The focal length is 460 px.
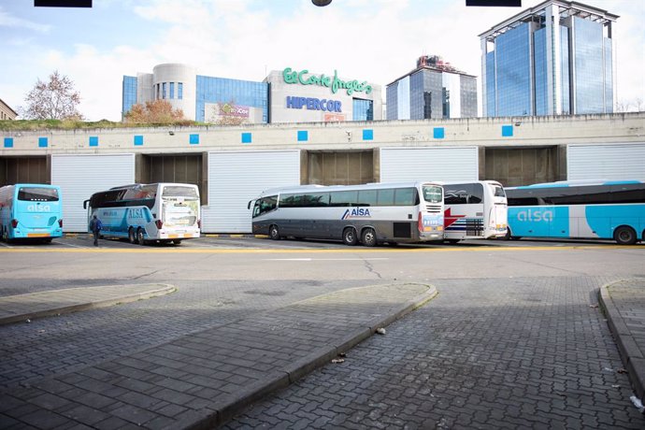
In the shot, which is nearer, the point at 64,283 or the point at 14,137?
the point at 64,283

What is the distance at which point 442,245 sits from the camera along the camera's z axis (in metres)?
23.1

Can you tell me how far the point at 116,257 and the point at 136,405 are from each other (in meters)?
14.2

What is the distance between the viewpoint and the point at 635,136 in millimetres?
29188

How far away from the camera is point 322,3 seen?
6820mm

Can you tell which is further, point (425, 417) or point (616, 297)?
point (616, 297)

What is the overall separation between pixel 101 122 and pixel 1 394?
1598 inches

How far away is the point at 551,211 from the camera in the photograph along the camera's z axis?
80.5ft

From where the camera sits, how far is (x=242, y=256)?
16266mm

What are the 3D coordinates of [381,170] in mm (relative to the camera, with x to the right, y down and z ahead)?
(4077, -3050, 31297)

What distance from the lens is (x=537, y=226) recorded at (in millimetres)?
25031

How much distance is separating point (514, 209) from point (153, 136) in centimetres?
2467

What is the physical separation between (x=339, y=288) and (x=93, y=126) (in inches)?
1312

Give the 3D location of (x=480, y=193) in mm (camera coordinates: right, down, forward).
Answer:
(7799, -1041, 22562)

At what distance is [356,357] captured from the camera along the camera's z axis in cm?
465

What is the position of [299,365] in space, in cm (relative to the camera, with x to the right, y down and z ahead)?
(-20, 135, 406)

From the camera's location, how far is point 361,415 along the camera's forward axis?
3342 mm

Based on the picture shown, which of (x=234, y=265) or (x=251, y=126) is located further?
(x=251, y=126)

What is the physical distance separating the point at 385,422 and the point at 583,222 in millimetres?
24057

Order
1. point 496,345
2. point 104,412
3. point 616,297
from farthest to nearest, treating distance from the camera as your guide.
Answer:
point 616,297 → point 496,345 → point 104,412

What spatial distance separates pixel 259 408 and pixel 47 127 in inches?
1438

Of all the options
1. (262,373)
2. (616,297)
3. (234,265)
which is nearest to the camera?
(262,373)

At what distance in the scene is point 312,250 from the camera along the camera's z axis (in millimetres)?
19156
